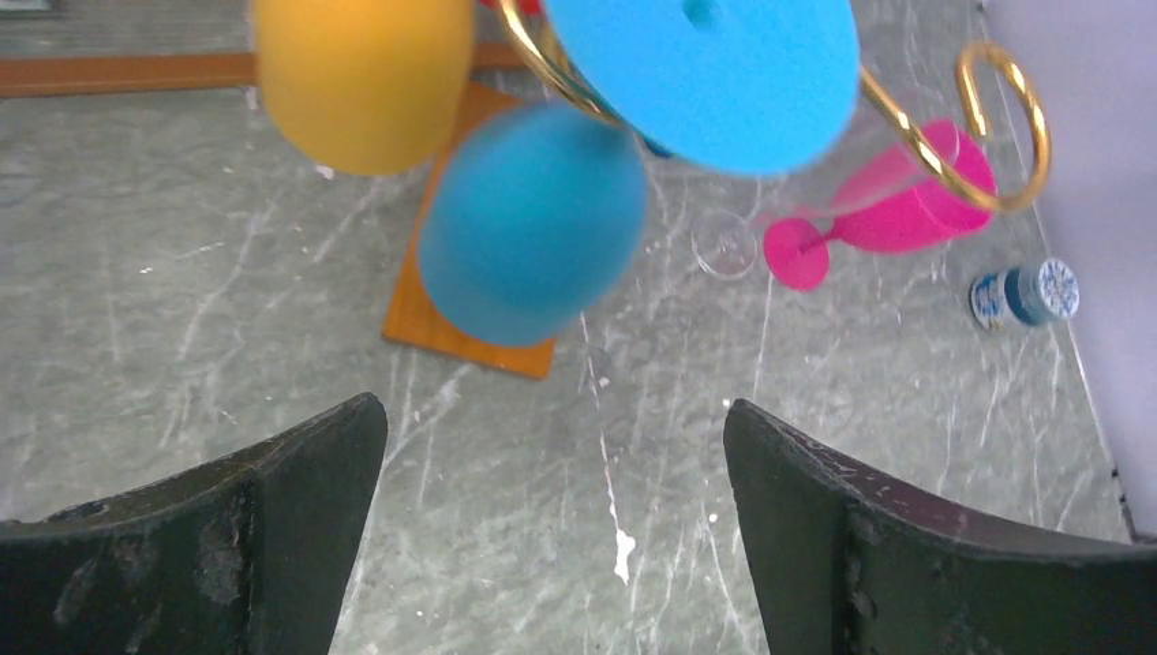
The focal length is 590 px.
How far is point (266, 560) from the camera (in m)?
0.091
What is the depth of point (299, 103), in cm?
21.9
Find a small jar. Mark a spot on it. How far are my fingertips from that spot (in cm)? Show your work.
Where the fingertips would meet: pixel (552, 400), depth ≈ 14.9 cm
Small jar: pixel (1026, 294), depth ≈ 57.0 cm
Ahead = object depth − fingertip depth = 57.0 − 14.9 = 42.1 cm
Right of the fingertips ≈ 44.6 cm
Down from the fingertips ≈ -5.4 cm
Straight-line distance = √(ahead² + right² + down²) = √(42.1² + 44.6² + (-5.4)²) = 61.6 cm
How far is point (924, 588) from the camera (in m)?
0.063
